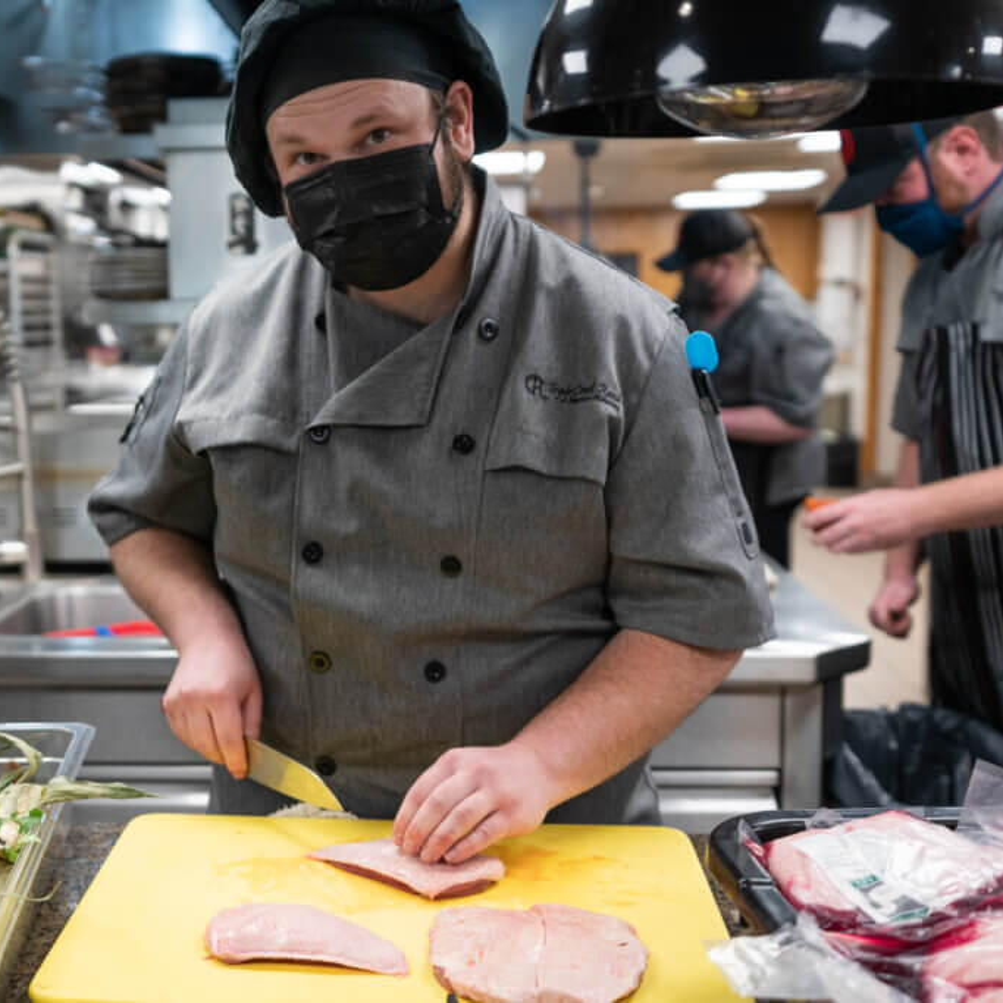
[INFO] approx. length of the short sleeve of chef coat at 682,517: 0.3 metres.
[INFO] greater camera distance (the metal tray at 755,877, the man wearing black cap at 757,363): The man wearing black cap.
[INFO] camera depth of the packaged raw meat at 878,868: 1.6 metres.
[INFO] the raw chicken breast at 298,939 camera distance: 1.7 metres.
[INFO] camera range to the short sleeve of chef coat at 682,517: 2.0 metres.
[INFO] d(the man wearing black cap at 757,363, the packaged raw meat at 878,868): 3.1 metres.
